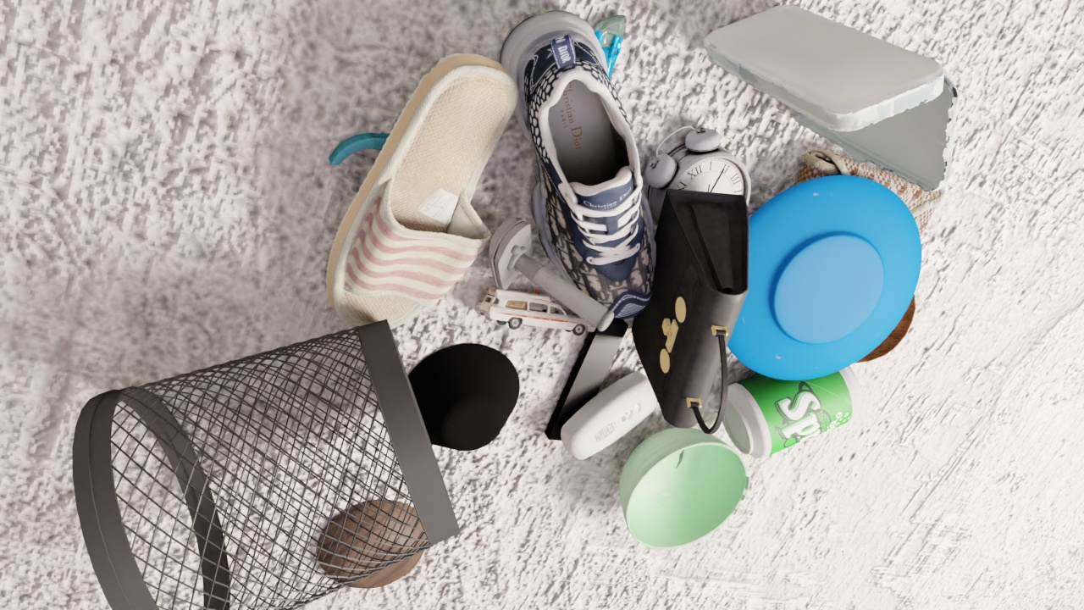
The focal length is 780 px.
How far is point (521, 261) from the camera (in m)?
0.647
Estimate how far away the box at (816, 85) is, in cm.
62.7
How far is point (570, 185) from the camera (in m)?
0.575
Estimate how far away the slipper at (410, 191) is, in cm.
62.0
